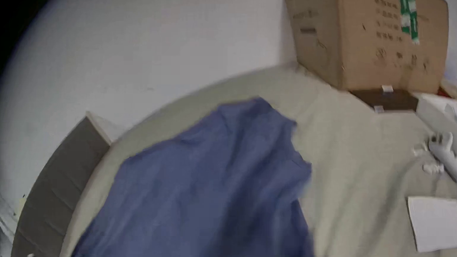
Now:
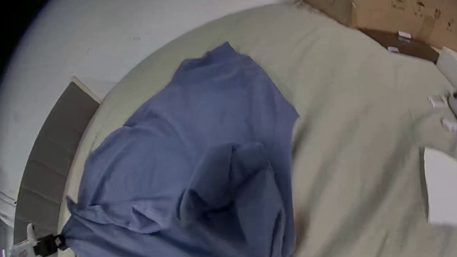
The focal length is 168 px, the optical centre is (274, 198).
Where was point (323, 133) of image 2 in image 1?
[328, 195]
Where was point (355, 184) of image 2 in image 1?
[357, 233]
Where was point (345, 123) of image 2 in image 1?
[345, 185]
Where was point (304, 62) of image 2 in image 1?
[307, 131]
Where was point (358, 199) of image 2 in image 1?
[360, 244]
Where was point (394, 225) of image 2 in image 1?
out of view
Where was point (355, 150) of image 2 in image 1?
[354, 206]
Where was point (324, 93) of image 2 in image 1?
[326, 160]
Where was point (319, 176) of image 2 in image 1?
[329, 230]
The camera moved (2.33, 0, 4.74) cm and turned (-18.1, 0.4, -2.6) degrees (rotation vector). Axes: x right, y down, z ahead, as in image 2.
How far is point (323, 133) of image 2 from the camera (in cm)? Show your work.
Match in image 1: (328, 195)
Lens distortion: too large to triangulate
Estimated depth ≈ 17.7 cm
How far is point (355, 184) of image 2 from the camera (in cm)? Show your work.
Match in image 1: (357, 233)
Lens distortion: too large to triangulate
Estimated depth ≈ 15.4 cm
